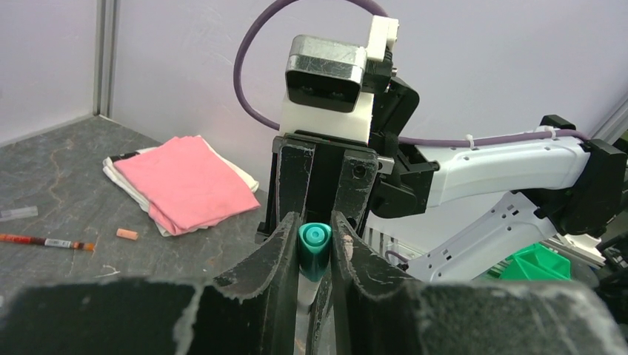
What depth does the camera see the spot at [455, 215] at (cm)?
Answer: Depth: 75.9 cm.
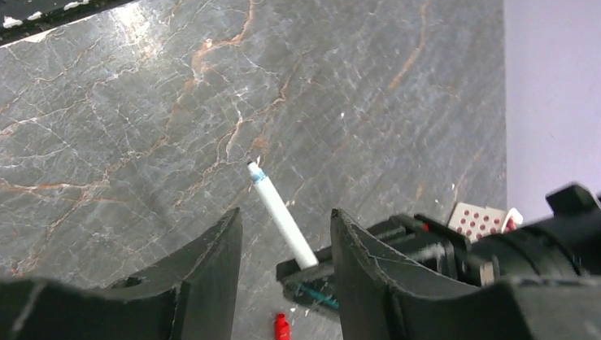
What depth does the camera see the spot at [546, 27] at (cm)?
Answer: Depth: 58.8 cm.
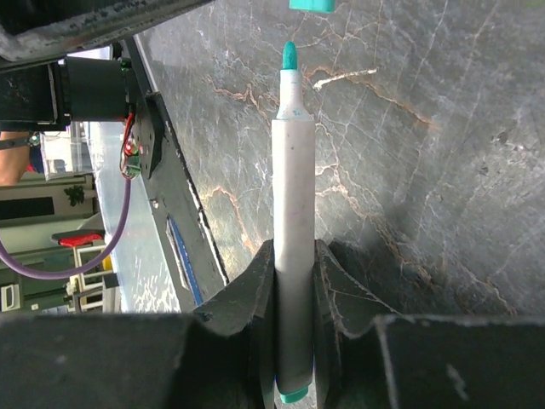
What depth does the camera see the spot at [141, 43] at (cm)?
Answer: Depth: 38.0 cm.
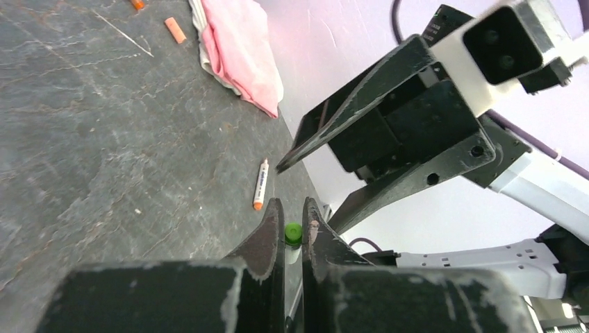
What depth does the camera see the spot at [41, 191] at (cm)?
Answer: Depth: 19.2 cm.
